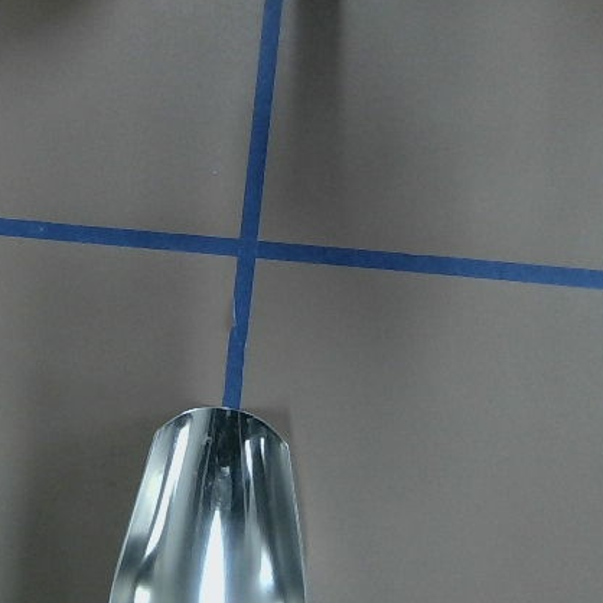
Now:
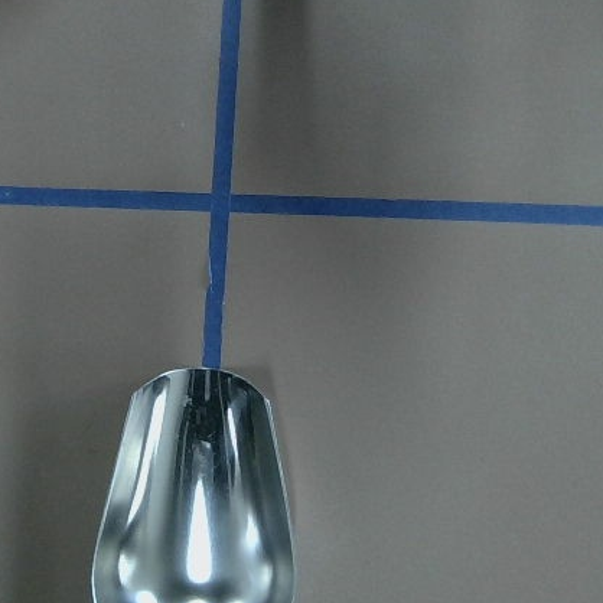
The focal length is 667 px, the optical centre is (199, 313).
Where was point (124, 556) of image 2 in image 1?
[140, 589]
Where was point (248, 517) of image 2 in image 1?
[262, 555]
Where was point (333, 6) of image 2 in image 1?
[365, 66]
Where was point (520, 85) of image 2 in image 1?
[540, 152]
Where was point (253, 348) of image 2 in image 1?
[273, 390]
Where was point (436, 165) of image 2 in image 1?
[457, 223]
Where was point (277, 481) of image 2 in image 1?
[292, 522]
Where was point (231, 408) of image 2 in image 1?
[249, 449]
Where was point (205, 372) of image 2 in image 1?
[226, 412]
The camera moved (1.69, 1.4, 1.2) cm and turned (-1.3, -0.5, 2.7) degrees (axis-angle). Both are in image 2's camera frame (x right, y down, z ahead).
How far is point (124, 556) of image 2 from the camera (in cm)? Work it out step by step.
Match in image 1: (140, 589)
Lens distortion: small
Without the rotation = (140, 589) rotated by (1.3, 0.5, -2.7) degrees = (159, 574)
Disparity in x = 159 − 124 = 35 px
Pixels from centre = 159 − 199 = -40 px
Depth = (focal length × move right − pixels from centre × move ahead) ÷ disparity = (667 × 1.69 − (-40) × 1.2) ÷ 35 = (1127.23 − (-48)) ÷ 35 = 1175.23 ÷ 35 = 33.6 cm
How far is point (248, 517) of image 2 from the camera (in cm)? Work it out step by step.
Match in image 1: (262, 555)
Lens distortion: small
Without the rotation = (262, 555) rotated by (1.3, 0.5, -2.7) degrees = (278, 535)
Disparity in x = 278 − 248 = 30 px
Pixels from centre = 278 − 199 = 79 px
Depth = (focal length × move right − pixels from centre × move ahead) ÷ disparity = (667 × 1.69 − 79 × 1.2) ÷ 30 = (1127.23 − 94.8) ÷ 30 = 1032.43 ÷ 30 = 34.4 cm
